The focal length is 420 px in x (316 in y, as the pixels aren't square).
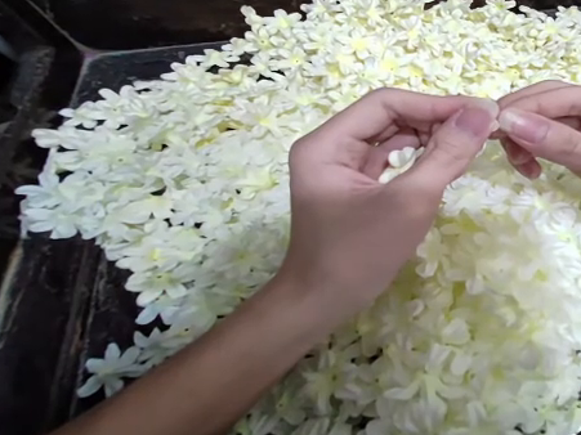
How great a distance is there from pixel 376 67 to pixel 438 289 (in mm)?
210

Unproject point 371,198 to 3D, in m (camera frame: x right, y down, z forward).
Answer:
(0.027, -0.008, 0.155)

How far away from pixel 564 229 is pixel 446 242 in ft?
0.21

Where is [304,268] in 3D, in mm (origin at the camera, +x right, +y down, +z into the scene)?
(6, 25, 176)

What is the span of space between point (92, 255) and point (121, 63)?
23.6cm

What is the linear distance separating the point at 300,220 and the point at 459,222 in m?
0.09

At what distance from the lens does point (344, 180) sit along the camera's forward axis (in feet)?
0.55

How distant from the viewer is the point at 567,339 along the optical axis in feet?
0.57

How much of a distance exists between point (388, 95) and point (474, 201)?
8.6cm

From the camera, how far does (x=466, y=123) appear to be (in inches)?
5.85

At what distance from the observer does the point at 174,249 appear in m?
0.31

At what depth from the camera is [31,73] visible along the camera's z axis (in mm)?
420

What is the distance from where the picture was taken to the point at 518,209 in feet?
0.63

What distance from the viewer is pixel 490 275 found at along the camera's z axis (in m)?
0.18

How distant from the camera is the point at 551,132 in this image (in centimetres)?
13.8

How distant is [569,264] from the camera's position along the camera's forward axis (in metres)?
0.18

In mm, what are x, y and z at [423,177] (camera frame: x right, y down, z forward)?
(45, -18, 151)
